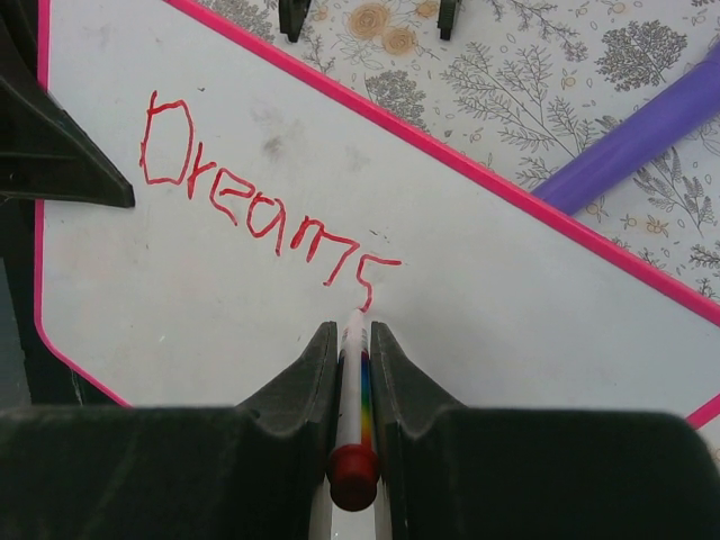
farther from lens, the point at (151, 376) or the point at (12, 383): point at (12, 383)
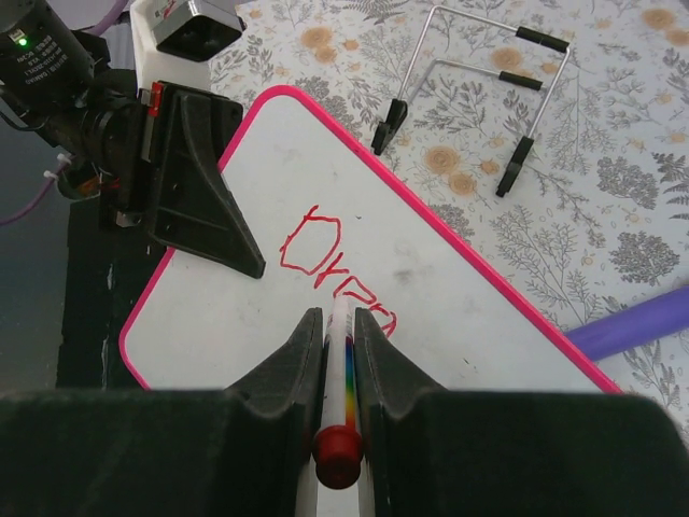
farther from lens, the point at (496, 135) or the point at (303, 219): point at (496, 135)
